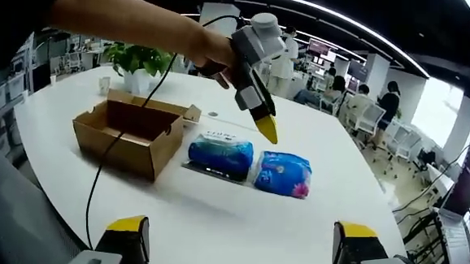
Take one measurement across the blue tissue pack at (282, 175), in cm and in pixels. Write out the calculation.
Actual size ≈ 9.9 cm
Edges: (279, 195), (287, 153)
Size in pixels = √((287 - 279)² + (195 - 153)²) = 43 px
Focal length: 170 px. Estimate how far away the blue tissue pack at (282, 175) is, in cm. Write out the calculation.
Distance from the camera = focal length · actual size / size in pixels = 170 · 9.9 / 43 = 39.1 cm
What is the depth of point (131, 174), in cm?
32.3
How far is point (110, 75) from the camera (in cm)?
98.6
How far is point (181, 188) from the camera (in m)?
0.332
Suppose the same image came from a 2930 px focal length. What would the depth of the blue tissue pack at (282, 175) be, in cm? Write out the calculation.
Distance from the camera = focal length · actual size / size in pixels = 2930 · 9.9 / 43 = 674.6 cm
